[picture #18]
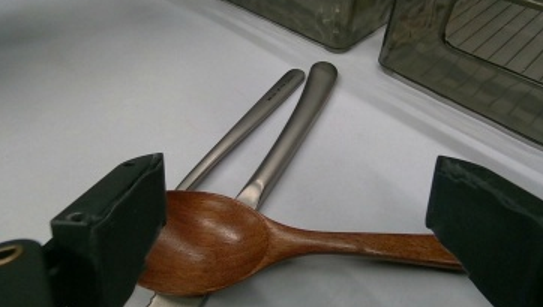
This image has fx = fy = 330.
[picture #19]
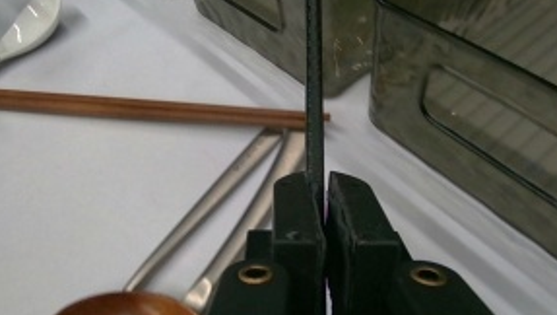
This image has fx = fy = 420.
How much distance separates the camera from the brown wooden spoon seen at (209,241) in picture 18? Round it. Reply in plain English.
0.12 m from the camera.
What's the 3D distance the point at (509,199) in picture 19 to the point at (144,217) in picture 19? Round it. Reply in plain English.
Somewhere around 0.17 m.
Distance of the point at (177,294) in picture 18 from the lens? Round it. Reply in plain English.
The point at (177,294) in picture 18 sits about 0.12 m away.
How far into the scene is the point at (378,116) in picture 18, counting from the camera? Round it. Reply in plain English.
Roughly 0.19 m.
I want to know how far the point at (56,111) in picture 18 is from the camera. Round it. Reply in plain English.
Estimated at 0.20 m.
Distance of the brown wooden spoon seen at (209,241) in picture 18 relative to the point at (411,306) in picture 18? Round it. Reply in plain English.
Roughly 0.08 m.
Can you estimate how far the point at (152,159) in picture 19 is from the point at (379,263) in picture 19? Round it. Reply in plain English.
Looks like 0.19 m.
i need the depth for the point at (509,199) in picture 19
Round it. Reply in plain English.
0.18 m.
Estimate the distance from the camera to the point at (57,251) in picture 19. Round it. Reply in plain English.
About 0.22 m from the camera.
